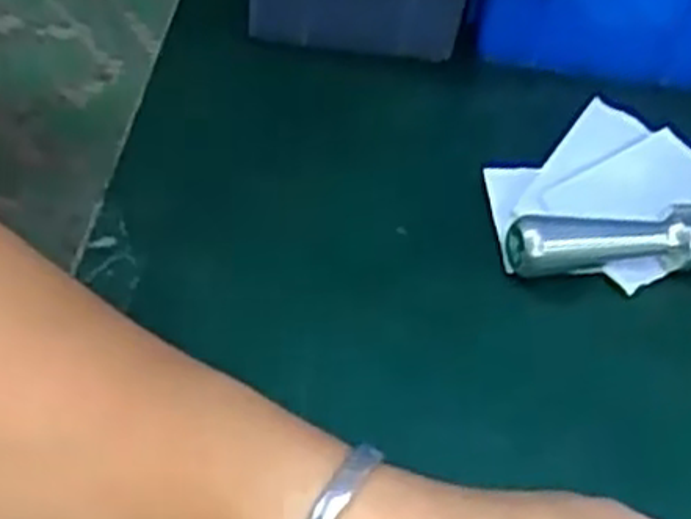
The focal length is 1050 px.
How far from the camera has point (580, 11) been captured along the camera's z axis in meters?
0.45

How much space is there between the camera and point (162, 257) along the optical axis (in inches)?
15.47

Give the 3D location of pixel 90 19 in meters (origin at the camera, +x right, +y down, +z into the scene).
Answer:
(-0.640, -0.593, 2.618)

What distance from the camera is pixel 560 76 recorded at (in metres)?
0.47

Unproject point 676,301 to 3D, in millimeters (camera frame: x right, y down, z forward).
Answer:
(118, 16, 396)

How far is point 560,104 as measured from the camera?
0.44 meters

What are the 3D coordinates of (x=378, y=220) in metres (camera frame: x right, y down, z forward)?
(0.011, -0.014, 0.404)

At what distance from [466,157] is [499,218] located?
3.1 cm

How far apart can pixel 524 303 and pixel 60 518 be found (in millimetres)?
193

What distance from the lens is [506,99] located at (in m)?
0.46

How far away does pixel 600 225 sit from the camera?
1.282 ft

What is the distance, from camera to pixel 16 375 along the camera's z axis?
0.28 m

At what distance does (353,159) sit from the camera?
1.402 ft

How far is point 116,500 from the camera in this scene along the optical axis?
26.5 centimetres

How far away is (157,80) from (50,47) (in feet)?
6.48

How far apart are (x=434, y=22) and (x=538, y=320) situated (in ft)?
0.47

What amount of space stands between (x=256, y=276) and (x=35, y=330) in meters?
0.12
